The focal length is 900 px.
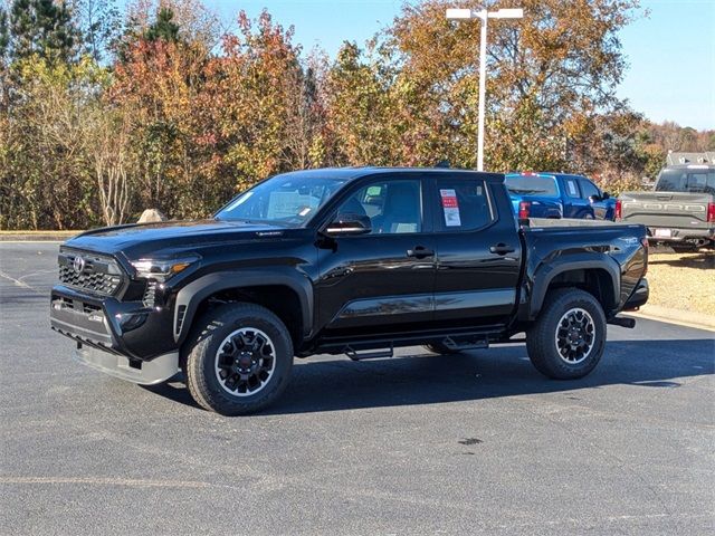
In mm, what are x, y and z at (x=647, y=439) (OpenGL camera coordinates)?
(2067, -1223, -6438)

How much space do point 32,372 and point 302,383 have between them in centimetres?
236

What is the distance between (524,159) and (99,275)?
840 inches

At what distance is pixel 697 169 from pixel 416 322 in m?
15.2

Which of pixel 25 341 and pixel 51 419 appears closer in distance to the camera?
pixel 51 419

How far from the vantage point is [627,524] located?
15.6ft

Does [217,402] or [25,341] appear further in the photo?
[25,341]

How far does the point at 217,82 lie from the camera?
2891 cm

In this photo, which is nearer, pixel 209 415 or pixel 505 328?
pixel 209 415

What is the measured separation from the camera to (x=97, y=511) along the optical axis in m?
4.68

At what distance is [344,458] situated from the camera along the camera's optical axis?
5734mm

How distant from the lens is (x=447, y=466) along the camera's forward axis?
5.63 metres

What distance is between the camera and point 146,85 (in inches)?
1166

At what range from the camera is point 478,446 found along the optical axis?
20.0ft

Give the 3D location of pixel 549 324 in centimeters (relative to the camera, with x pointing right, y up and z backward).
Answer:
(174, -51, -818)

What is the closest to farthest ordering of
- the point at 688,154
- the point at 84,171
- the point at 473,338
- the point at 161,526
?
the point at 161,526, the point at 473,338, the point at 688,154, the point at 84,171

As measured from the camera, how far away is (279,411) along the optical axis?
22.5ft

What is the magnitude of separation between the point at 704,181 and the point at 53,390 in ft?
55.9

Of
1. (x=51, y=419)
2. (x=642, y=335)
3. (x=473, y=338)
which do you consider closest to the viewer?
(x=51, y=419)

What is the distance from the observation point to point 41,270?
16188 millimetres

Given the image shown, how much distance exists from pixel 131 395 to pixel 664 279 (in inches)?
494

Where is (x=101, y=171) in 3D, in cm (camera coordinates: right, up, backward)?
(-765, 288, -2692)

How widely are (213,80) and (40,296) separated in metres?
17.4
